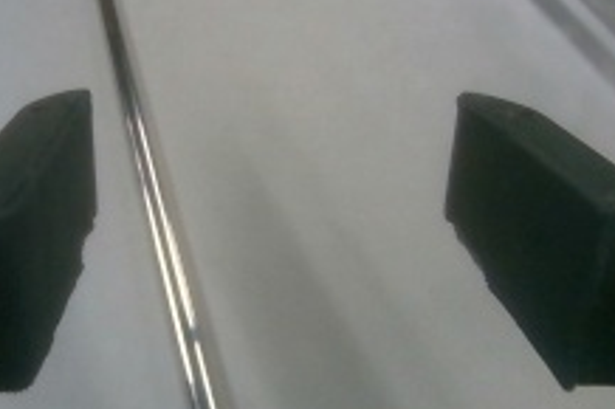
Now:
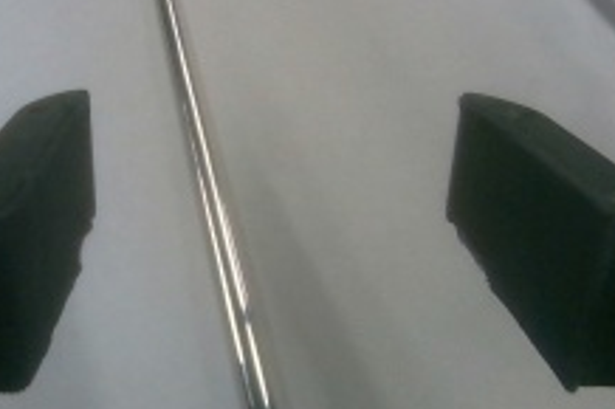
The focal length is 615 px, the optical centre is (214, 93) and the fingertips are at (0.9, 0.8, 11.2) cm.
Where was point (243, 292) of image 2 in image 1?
[190, 309]
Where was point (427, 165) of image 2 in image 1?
[375, 170]
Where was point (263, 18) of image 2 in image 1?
[209, 31]
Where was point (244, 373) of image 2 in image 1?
[191, 390]
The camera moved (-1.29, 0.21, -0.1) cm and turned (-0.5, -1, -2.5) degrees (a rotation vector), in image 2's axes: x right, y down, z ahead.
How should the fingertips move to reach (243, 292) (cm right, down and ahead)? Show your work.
In image 1: (190, 309)
Lens distortion: small
With the camera's turn undone = (190, 309) rotated by (0.5, 1, 2.5) degrees = (192, 302)
Parallax in x = 192 - 243 = -51 px
Pixels from centre = 192 - 214 = -22 px
Depth = (focal length × move right - pixels from centre × move ahead) / parallax = (615 × (-1.29) - (-22) × (-0.1)) / (-51) = (-793.35 - 2.2) / (-51) = -795.55 / (-51) = 15.6 cm
Right of the camera = (x - centre x) × depth / focal length = (243 - 214) × 15.6 / 615 = 0.7 cm
Down from the camera = (y - centre y) × depth / focal length = (292 - 93) × 15.6 / 615 = 5.0 cm
Offset = (right, down, depth) - fingertips = (0.7, 5.0, 15.6) - (0.9, 0.8, 11.2) = (-0.2, 4.2, 4.4) cm
Between the fingers? no
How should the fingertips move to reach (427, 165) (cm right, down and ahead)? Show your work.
In image 1: (375, 170)
Lens distortion: small
With the camera's turn undone = (375, 170) rotated by (0.5, 1, 2.5) degrees = (383, 172)
Parallax in x = 383 - 427 = -44 px
Pixels from centre = 383 - 214 = 169 px
Depth = (focal length × move right - pixels from centre × move ahead) / parallax = (615 × (-1.29) - 169 × (-0.1)) / (-44) = (-793.35 - (-16.9)) / (-44) = -776.45 / (-44) = 17.6 cm
Right of the camera = (x - centre x) × depth / focal length = (427 - 214) × 17.6 / 615 = 6.1 cm
Down from the camera = (y - centre y) × depth / focal length = (165 - 93) × 17.6 / 615 = 2.1 cm
Offset = (right, down, depth) - fingertips = (6.1, 2.1, 17.6) - (0.9, 0.8, 11.2) = (5.2, 1.3, 6.4) cm
Between the fingers? no
